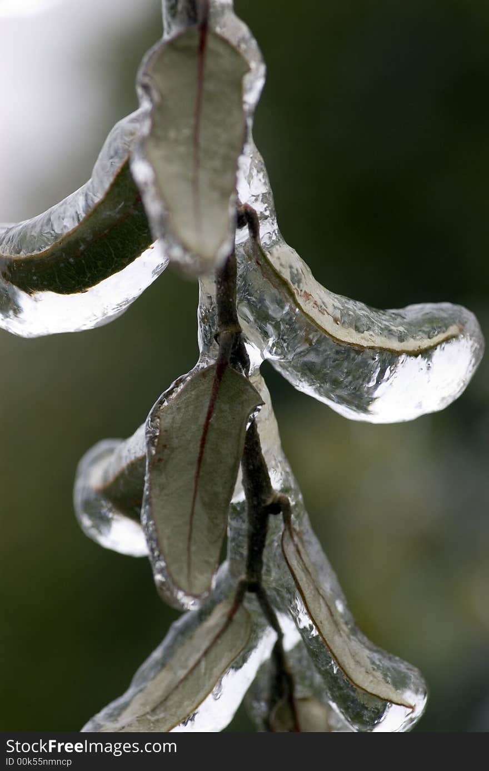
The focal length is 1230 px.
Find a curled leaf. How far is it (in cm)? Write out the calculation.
Position in the image: (345, 328)
Endpoints: (236, 252), (449, 402)
Size in pixels = sqrt((449 - 236)^2 + (402 - 252)^2) = 261 px
Actual size: about 4.6 cm
Depth = focal length * actual size / size in pixels = 1230 * 4.6 / 261 = 21.7 cm
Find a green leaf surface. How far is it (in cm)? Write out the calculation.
Position in the image: (194, 144)
Endpoints: (194, 271), (196, 29)
Size in pixels = sqrt((196 - 194)^2 + (271 - 29)^2) = 242 px
Actual size: about 3.5 cm
Depth = focal length * actual size / size in pixels = 1230 * 3.5 / 242 = 17.8 cm
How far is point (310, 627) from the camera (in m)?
0.224
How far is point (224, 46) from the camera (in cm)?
18.4
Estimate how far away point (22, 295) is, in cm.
21.3
